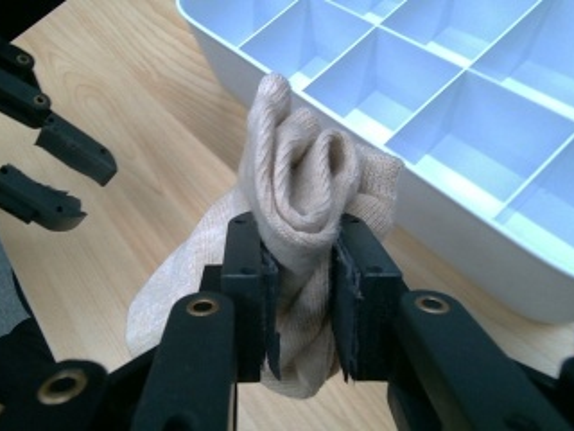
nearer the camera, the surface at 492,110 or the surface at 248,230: surface at 248,230
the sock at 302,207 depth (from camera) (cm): 9
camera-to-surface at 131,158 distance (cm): 31
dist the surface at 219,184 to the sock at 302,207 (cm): 21
